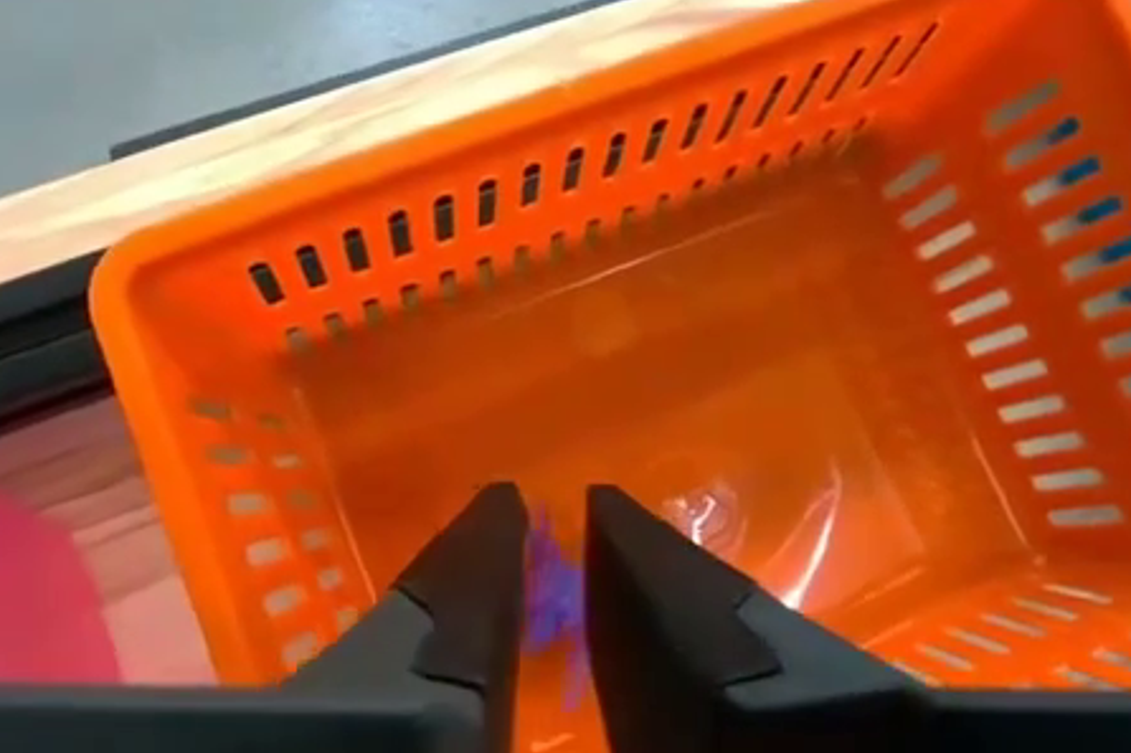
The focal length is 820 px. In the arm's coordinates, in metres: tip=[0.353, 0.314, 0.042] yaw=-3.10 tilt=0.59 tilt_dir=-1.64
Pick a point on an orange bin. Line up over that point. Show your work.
Orange bin: at (987, 404)
Spot straight below the gripper: (526, 542)
Offset right in the image: about 0.089 m
Offset up in the image: about 0.025 m
Image right, in the arm's axes = (cos(yaw), sin(yaw)) = (cos(-3.10), sin(-3.10)) = (-0.999, -0.042)
Image up, in the arm's axes = (-sin(yaw), cos(yaw)) = (0.042, -0.999)
Move = offset right * image right + offset up * image up = 0.089 * (-0.999, -0.042) + 0.025 * (0.042, -0.999) = (-0.088, -0.029) m
Goal = tip + move = (0.353, 0.314) + (-0.088, -0.029) = (0.265, 0.285) m
Distance to move = sqrt((-0.088)^2 + (-0.029)^2) = 0.093 m
Lined up before the move (within 0.02 m)? 0.093 >= 0.02, so no
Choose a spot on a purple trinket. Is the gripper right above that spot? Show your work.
Purple trinket: at (546, 604)
Spot straight below the gripper: (526, 542)
Offset right in the image: about 0.003 m
Offset up in the image: about -0.011 m
Image right, in the arm's axes = (cos(yaw), sin(yaw)) = (cos(-3.10), sin(-3.10)) = (-0.999, -0.042)
Image up, in the arm's axes = (-sin(yaw), cos(yaw)) = (0.042, -0.999)
Move = offset right * image right + offset up * image up = 0.003 * (-0.999, -0.042) + (-0.011) * (0.042, -0.999) = (-0.003, 0.011) m
Goal = tip + move = (0.353, 0.314) + (-0.003, 0.011) = (0.350, 0.325) m
Distance to move = sqrt((-0.003)^2 + 0.011^2) = 0.011 m
Lined up (within 0.02 m)? 0.011 < 0.02, so yes
